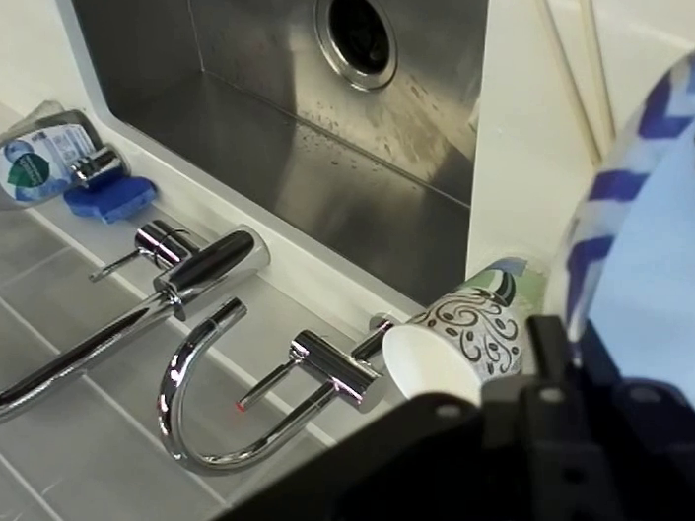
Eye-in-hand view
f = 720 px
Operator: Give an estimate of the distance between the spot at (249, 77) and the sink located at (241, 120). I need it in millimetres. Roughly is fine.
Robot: 56 millimeters
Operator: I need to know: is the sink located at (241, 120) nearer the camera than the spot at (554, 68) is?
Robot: No
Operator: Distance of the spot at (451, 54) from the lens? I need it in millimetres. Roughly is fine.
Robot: 691 millimeters
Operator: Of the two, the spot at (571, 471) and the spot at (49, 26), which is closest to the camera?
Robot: The spot at (571, 471)
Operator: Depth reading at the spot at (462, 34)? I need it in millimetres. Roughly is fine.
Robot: 668 millimeters
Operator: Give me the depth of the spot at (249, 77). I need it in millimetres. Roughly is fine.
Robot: 959 millimeters
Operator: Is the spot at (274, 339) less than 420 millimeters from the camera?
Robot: No
